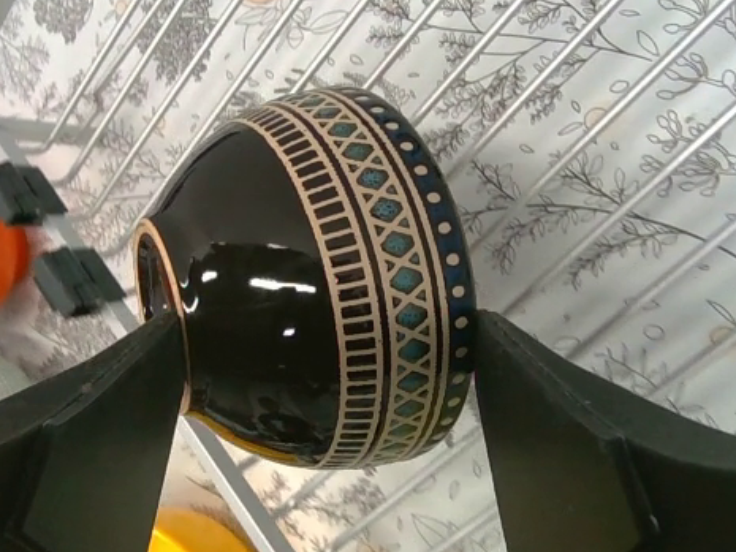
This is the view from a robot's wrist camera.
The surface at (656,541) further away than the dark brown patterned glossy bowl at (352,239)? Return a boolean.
false
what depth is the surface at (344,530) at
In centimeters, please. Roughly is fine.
I'd say 30 centimeters.
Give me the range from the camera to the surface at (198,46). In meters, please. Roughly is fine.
0.31 meters from the camera.
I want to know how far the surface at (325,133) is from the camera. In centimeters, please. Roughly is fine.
It's roughly 15 centimeters from the lens.
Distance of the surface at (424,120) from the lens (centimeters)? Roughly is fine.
The camera is 26 centimeters from the surface at (424,120).
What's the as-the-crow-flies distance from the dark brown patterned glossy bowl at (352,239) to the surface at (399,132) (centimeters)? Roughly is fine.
Close to 3 centimeters.
